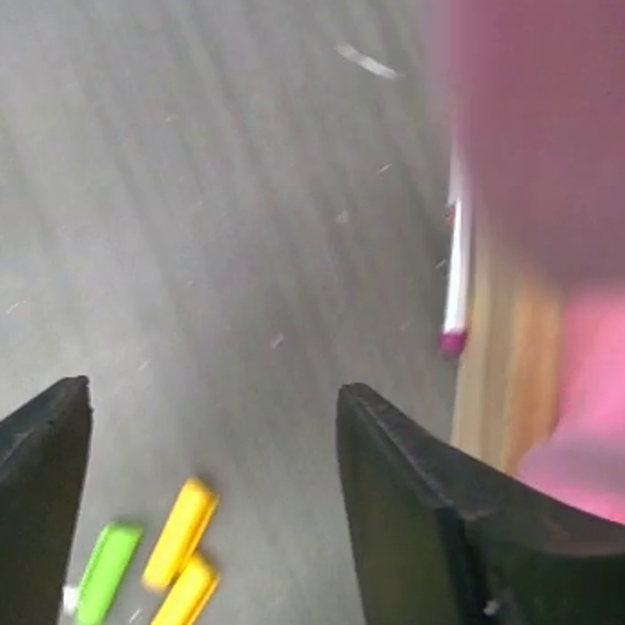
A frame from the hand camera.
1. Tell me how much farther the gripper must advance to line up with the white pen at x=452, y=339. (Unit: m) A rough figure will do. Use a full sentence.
Depth-wise, along the approach, the white pen at x=452, y=339 lies in front of the fingers by 0.08 m.
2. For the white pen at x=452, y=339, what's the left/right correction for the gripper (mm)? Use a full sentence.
The side-to-side move that centers the gripper on the white pen at x=452, y=339 is 89 mm to the right.
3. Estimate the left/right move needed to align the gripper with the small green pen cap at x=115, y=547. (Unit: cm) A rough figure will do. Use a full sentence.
With respect to the gripper tips, the lateral displacement of the small green pen cap at x=115, y=547 is 4 cm to the left.
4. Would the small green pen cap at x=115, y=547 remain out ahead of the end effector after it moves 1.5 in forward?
nope
